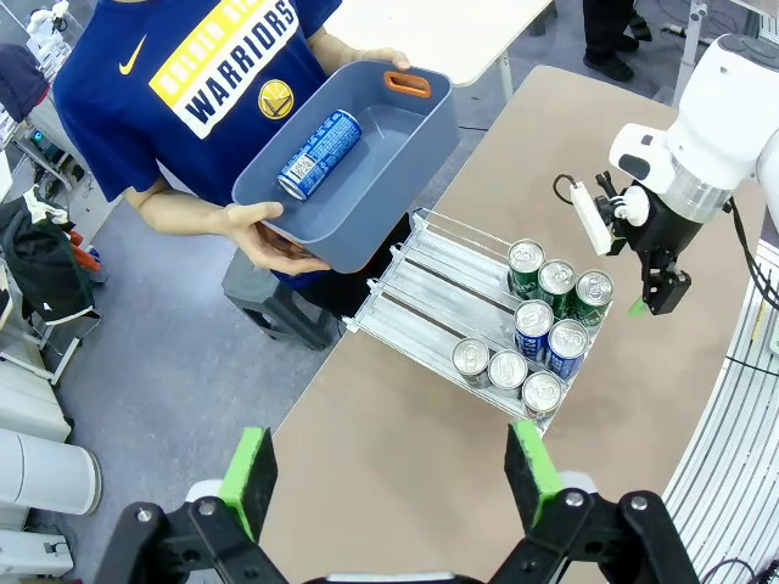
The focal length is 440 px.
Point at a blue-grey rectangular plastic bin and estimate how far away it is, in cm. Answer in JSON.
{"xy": [404, 110], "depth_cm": 60.5}
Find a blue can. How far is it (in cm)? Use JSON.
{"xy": [325, 149], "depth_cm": 56.4}
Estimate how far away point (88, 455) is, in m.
1.802
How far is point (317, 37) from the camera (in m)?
0.675
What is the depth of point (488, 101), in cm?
211.3
